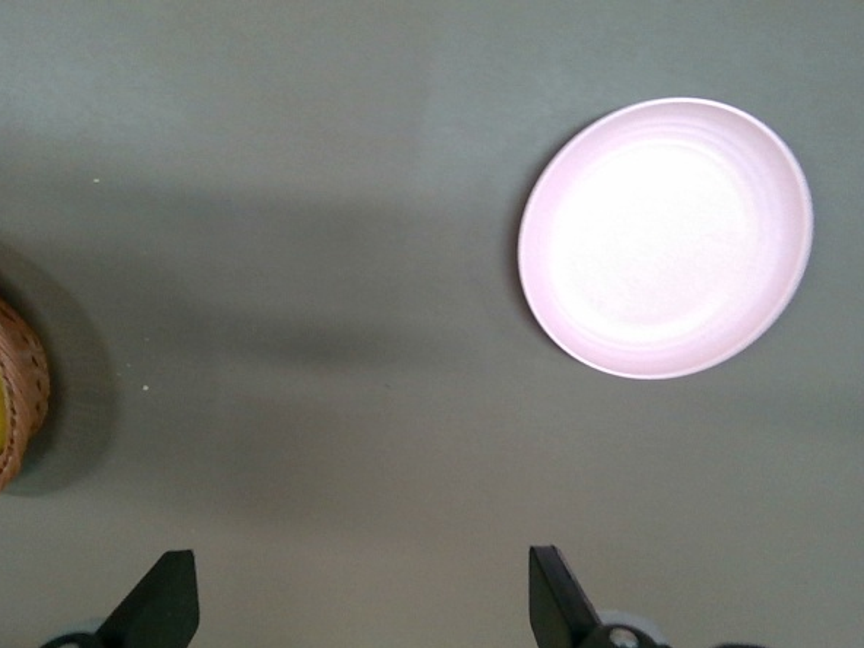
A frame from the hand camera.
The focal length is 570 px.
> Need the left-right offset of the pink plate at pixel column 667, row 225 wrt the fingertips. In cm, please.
right by 21cm
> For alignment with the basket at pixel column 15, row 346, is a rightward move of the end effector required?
no
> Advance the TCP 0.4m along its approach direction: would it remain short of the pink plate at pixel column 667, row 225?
no
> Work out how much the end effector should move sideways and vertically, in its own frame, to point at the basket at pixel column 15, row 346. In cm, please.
left by 31cm and up by 3cm
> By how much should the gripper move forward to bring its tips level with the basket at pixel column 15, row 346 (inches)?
12in
